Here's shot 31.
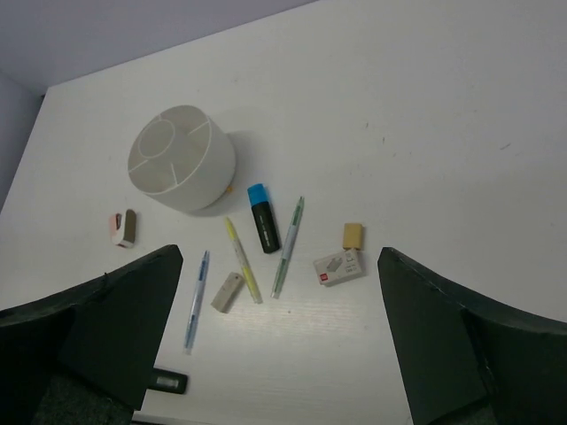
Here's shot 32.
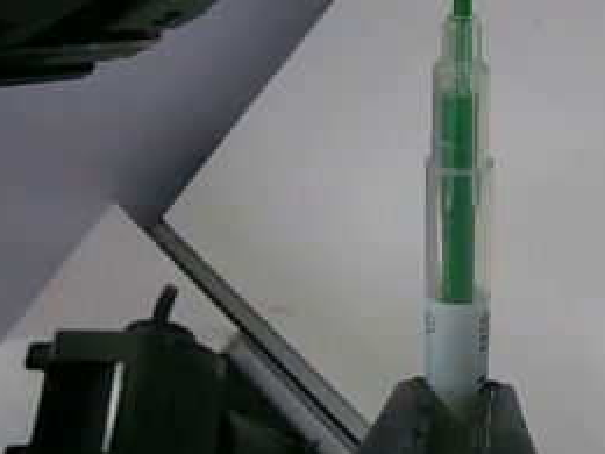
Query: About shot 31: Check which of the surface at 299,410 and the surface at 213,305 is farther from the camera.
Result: the surface at 213,305
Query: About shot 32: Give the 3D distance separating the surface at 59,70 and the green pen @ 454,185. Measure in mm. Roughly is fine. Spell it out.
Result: eighty millimetres
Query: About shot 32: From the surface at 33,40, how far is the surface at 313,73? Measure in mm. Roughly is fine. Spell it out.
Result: five hundred eight millimetres
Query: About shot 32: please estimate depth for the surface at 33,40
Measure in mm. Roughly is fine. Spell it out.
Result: one hundred fifty-five millimetres
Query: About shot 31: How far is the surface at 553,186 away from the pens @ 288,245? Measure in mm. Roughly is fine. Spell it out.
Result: three hundred nineteen millimetres
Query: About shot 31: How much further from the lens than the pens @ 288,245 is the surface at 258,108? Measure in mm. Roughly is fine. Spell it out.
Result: one hundred nineteen millimetres
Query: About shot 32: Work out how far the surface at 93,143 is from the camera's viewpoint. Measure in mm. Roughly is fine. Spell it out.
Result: six hundred ninety-four millimetres
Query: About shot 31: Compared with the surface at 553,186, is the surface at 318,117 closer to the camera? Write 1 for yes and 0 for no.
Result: 0
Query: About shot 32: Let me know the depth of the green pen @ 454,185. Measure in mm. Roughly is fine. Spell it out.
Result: one hundred thirty-four millimetres
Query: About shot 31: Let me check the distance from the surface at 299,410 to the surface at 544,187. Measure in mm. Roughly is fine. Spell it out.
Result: three hundred seventy-nine millimetres
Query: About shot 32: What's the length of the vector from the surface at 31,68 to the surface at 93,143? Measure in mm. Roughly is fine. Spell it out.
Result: five hundred thirty-five millimetres
